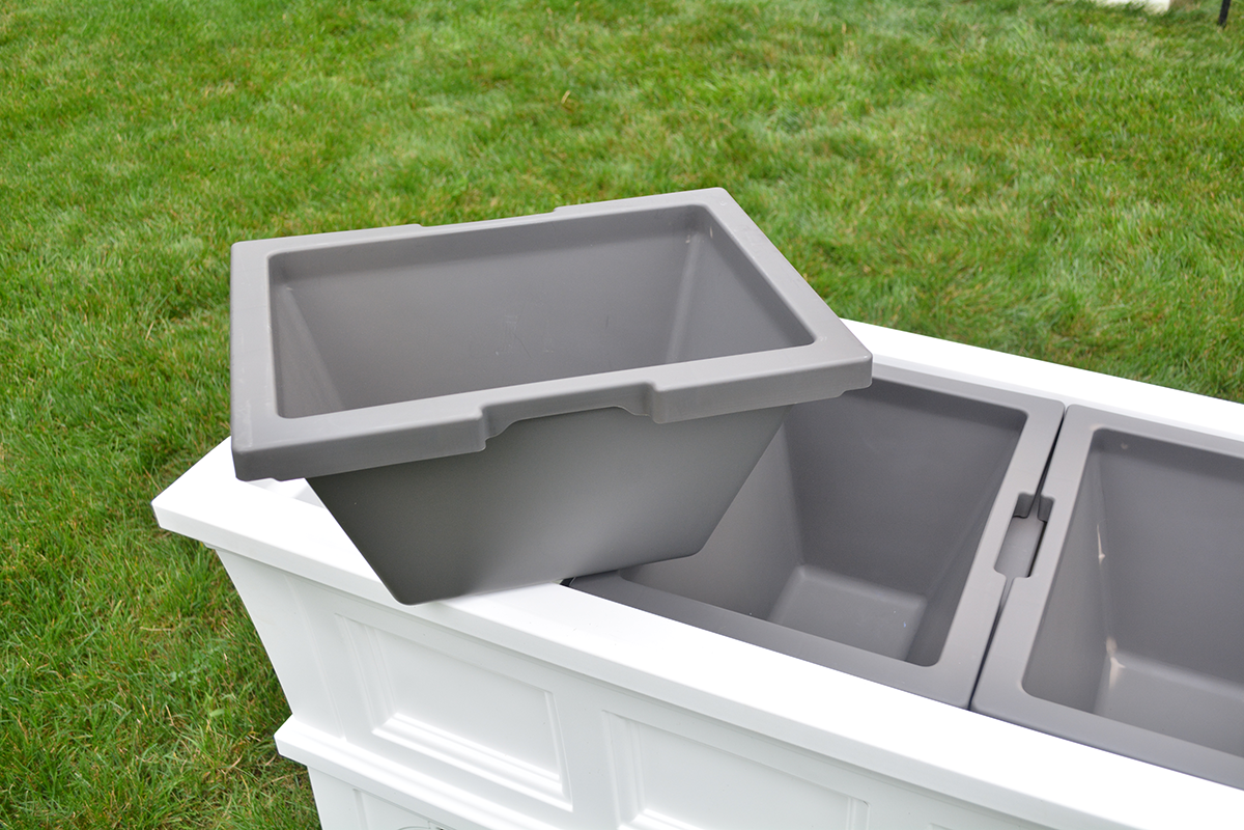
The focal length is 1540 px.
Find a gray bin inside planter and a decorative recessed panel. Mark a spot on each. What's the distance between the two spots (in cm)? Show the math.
Gray bin inside planter: pixel (527, 384), depth ≈ 95.4 cm
Decorative recessed panel: pixel (461, 713), depth ≈ 109.7 cm
Difference across the image ≈ 23.8 cm
Depth difference = 109.7 - 95.4 = 14.3 cm
Distance = √(difference across the image² + depth difference²) = √(23.8² + 14.3²) = 27.8 cm
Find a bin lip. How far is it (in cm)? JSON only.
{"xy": [524, 403], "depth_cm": 90.8}
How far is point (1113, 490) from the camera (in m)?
1.119
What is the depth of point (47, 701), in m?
1.391
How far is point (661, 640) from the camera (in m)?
0.968
